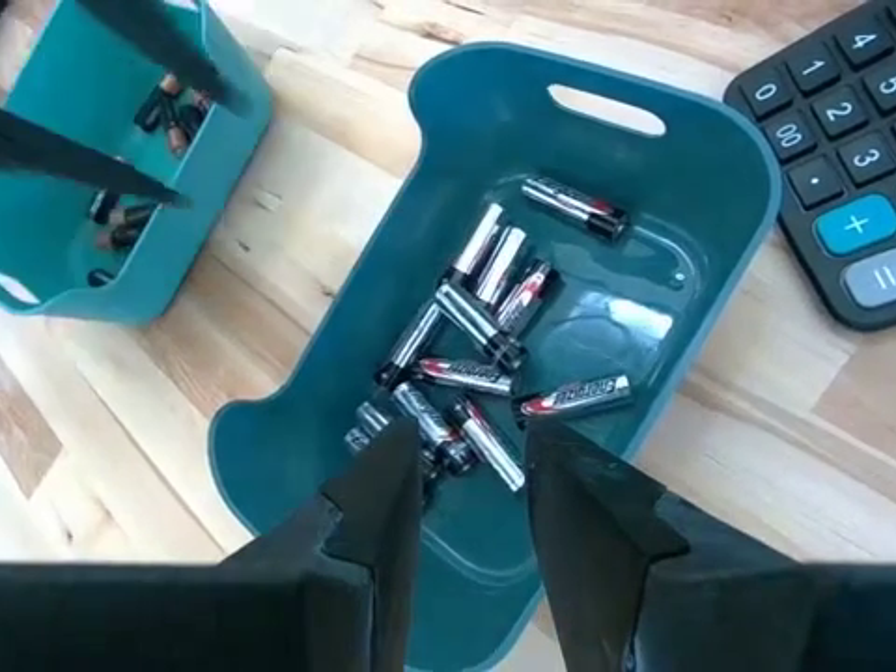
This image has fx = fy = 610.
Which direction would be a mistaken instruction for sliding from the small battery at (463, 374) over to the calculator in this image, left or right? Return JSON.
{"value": "left"}
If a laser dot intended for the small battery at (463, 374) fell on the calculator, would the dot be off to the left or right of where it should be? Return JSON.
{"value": "right"}
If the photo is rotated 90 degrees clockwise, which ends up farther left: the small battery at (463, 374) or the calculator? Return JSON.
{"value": "the small battery"}
